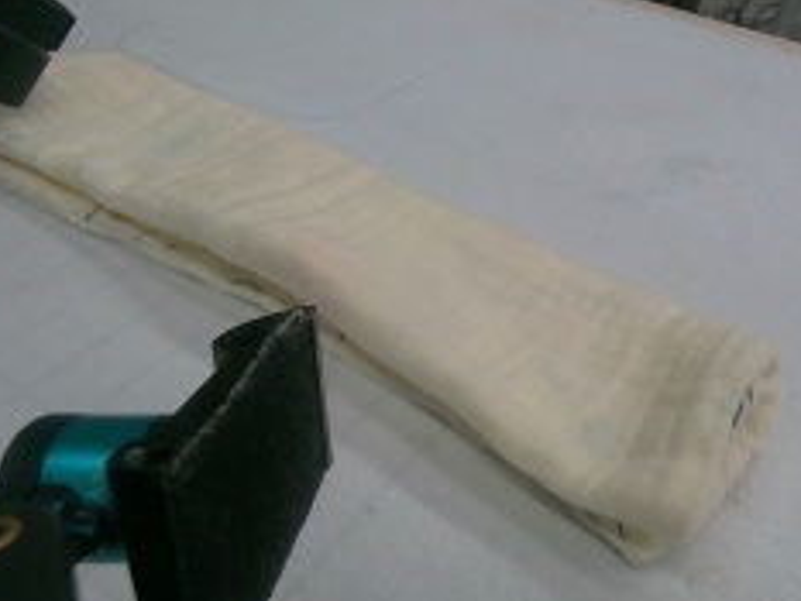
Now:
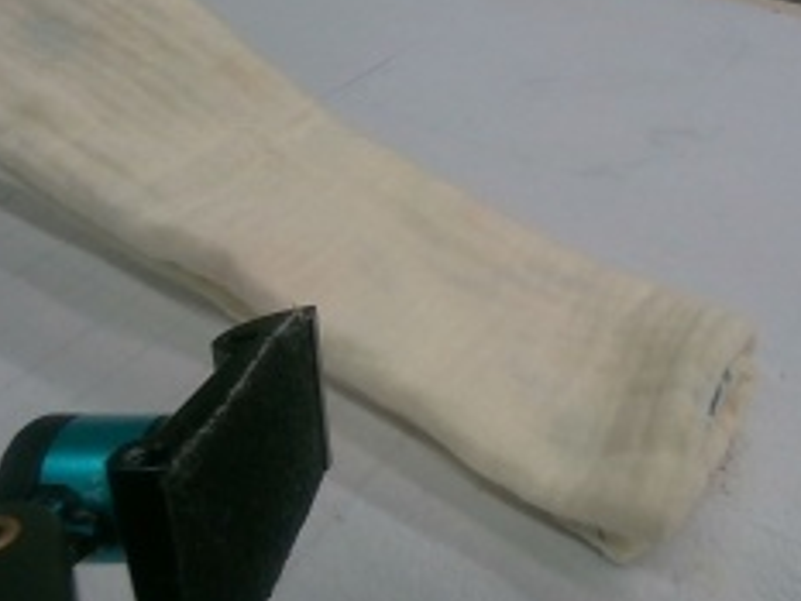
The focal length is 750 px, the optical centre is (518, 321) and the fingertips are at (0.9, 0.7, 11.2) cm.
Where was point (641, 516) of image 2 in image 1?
[663, 514]
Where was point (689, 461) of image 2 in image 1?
[710, 469]
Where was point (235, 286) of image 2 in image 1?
[272, 285]
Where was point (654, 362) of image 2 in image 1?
[681, 376]
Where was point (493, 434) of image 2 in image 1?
[527, 428]
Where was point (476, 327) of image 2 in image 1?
[513, 334]
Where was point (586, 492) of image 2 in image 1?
[612, 489]
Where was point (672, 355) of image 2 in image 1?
[698, 370]
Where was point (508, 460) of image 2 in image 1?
[540, 453]
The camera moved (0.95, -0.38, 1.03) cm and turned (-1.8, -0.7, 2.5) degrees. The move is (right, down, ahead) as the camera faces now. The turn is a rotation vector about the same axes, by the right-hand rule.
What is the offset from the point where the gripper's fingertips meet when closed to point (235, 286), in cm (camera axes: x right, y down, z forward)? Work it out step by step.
Same point in image 1: (272, 285)
Lens distortion: small
With the camera's turn undone = (272, 285) rotated by (1.8, 0.7, -2.5) degrees = (280, 272)
Parallax in x = 280 - 235 = 45 px
Pixels from centre = 280 - 518 = -238 px
Depth = (focal length · move right - pixels from centre · move ahead) / parallax = (750 · 0.95 - (-238) · 1.03) / 45 = (712.5 - (-245.14)) / 45 = 957.64 / 45 = 21.3 cm
Right of the camera = (x - centre x) · depth / focal length = (235 - 518) · 21.3 / 750 = -8.0 cm
Down from the camera = (y - centre y) · depth / focal length = (286 - 321) · 21.3 / 750 = -1.0 cm
From the fingertips = (right, down, depth) - fingertips = (-8.0, -1.0, 21.3) - (0.9, 0.7, 11.2) = (-8.9, -1.7, 10.1) cm
If I closed now, would that point be between the fingertips? no
